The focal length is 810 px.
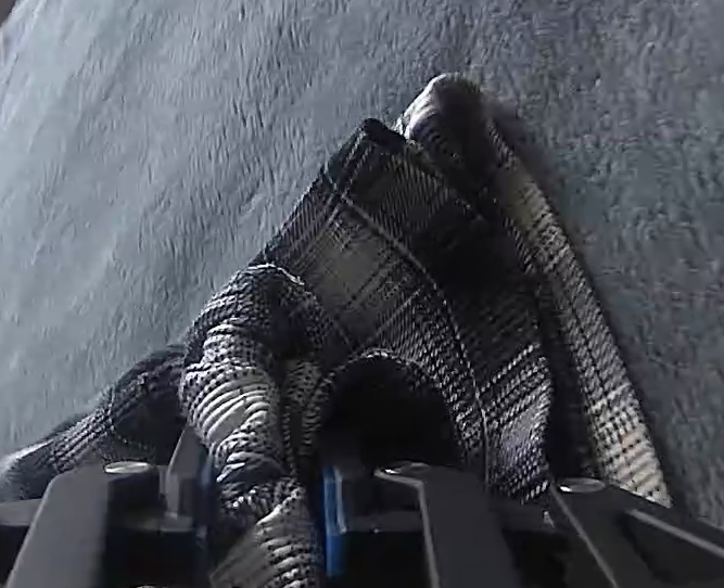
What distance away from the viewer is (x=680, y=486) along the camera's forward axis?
0.390ft

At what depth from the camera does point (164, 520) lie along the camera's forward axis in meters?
0.087

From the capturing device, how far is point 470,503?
0.276 feet

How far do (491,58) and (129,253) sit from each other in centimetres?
17.0

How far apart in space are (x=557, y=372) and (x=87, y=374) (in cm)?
20.9

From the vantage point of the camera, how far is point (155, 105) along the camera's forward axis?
31.3 centimetres

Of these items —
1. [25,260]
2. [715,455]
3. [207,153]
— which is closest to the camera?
[715,455]

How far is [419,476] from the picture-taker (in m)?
0.092

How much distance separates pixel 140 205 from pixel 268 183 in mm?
87

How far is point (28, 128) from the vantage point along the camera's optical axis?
0.450 m

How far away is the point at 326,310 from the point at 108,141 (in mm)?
234

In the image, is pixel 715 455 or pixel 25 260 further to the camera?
pixel 25 260

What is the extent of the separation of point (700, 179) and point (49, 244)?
0.315 meters

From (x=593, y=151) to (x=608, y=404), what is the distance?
49 mm

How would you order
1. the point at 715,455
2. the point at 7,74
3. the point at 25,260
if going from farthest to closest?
the point at 7,74 > the point at 25,260 > the point at 715,455

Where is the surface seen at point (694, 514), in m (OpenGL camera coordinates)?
(0.052, -0.035, -0.116)

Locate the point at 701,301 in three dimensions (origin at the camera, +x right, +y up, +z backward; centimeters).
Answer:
(5.6, -0.2, -12.5)

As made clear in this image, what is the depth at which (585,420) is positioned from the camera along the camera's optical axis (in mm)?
132

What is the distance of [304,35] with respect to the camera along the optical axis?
0.242m

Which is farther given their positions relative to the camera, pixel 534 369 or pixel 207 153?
pixel 207 153

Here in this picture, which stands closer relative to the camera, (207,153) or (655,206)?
(655,206)

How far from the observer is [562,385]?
132 millimetres

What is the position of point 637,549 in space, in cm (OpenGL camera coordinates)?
(2.9, -2.6, -7.7)
